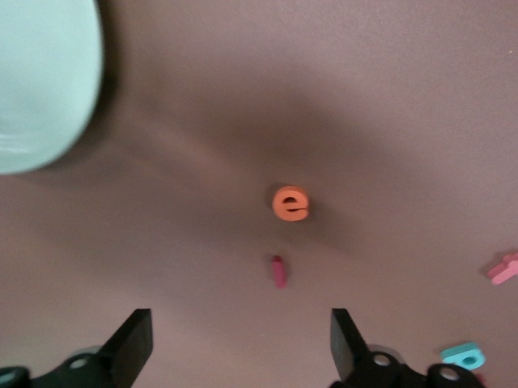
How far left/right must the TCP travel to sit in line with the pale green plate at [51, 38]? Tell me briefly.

4.8 in left or so.

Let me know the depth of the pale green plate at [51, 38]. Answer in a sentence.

It's roughly 7.7 in from the lens.

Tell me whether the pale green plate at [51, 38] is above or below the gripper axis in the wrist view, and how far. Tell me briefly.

Approximately 6.3 in up.

